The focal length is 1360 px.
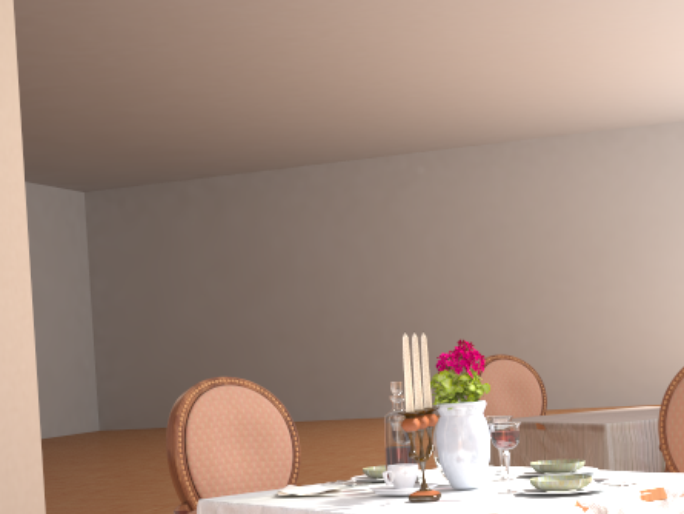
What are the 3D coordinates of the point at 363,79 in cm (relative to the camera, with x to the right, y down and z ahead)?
(23, -194, 1519)

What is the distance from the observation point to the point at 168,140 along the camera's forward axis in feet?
60.1

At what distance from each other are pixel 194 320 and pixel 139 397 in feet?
5.33

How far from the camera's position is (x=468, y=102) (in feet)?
55.9

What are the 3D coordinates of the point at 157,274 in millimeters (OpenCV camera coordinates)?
(-3033, 293, 22355)

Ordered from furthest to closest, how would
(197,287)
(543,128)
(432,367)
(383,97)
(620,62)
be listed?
(197,287), (432,367), (543,128), (383,97), (620,62)

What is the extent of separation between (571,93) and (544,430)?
40.5 ft

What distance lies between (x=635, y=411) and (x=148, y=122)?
12.3m

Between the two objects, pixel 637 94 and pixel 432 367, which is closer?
pixel 637 94

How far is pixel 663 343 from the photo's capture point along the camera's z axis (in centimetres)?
1962

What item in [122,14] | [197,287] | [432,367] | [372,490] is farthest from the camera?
[197,287]

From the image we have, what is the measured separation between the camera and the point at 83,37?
490 inches

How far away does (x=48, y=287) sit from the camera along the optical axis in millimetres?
21527

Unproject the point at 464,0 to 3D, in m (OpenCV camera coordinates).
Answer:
(1.07, -2.22, 12.13)

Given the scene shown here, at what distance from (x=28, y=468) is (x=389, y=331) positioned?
14.4 m

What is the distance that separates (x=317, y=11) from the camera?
1214 cm

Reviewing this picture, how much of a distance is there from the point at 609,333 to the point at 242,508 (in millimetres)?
17623

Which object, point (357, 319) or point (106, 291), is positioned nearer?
point (357, 319)

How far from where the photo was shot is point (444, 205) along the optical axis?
2079 cm

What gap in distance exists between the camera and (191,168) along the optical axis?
20986mm

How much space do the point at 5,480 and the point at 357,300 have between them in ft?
48.2

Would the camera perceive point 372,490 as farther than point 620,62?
No

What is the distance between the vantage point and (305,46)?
1345cm
